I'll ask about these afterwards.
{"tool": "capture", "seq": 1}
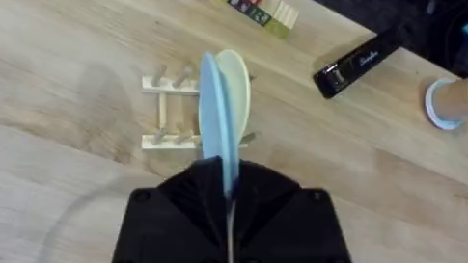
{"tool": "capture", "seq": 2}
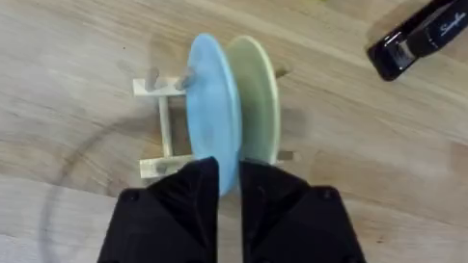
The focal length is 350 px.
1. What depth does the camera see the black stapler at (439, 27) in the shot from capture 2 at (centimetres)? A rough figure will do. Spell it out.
thirty-two centimetres
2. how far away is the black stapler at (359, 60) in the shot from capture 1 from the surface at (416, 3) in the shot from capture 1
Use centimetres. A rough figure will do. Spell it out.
one hundred sixty-four centimetres
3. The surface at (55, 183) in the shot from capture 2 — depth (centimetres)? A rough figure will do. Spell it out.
twenty-eight centimetres
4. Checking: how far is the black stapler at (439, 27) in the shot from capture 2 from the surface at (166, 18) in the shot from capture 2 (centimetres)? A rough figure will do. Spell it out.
twenty-four centimetres
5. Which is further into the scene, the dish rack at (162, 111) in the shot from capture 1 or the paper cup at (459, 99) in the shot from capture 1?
the paper cup
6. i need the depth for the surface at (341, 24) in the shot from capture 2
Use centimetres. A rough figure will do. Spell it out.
thirty-six centimetres
